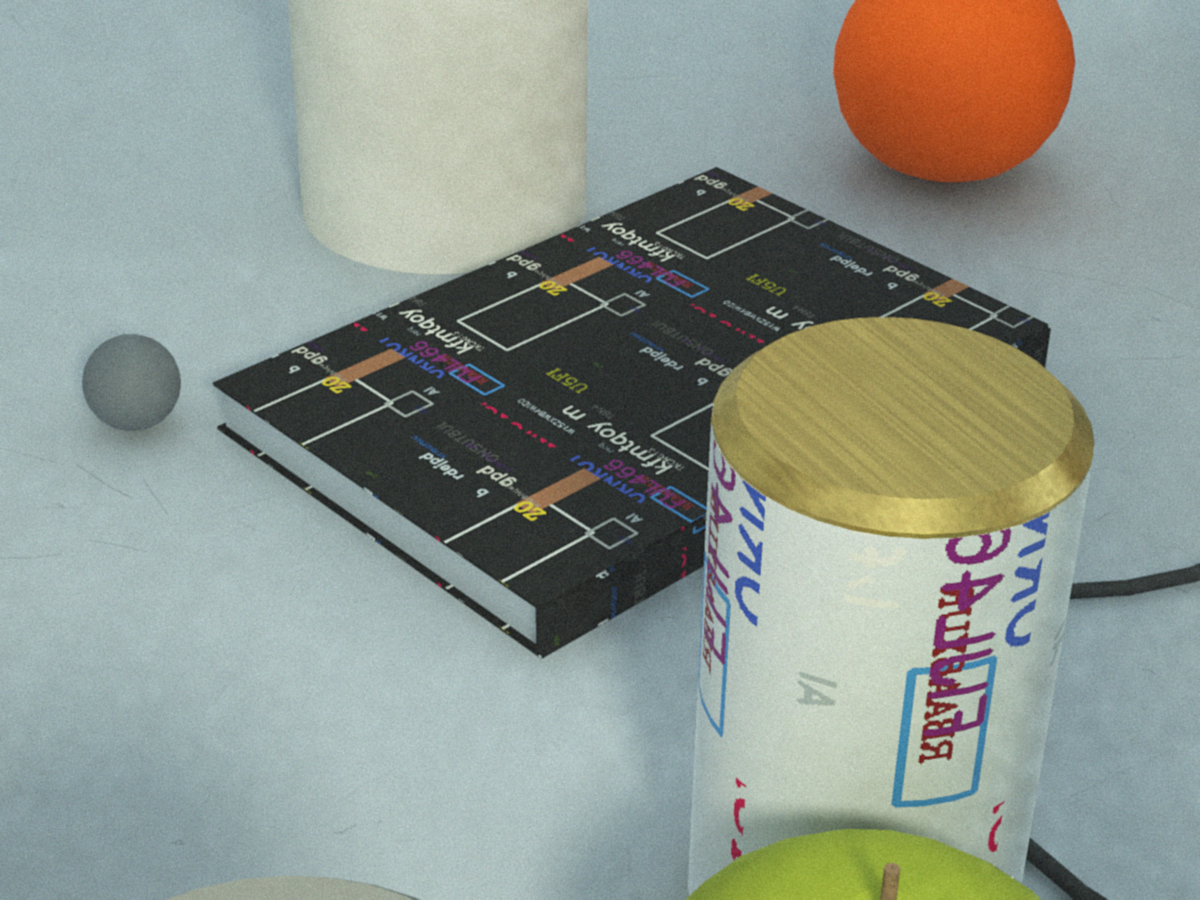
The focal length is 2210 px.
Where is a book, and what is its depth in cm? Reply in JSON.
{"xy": [573, 396], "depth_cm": 58.1}
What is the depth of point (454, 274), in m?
0.664
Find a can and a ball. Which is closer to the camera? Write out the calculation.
Can: pixel (883, 589), depth ≈ 36.3 cm
Ball: pixel (131, 382), depth ≈ 57.4 cm
Depths: 36.3 < 57.4
Answer: can
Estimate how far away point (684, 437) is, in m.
0.565
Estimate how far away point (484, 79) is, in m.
0.631
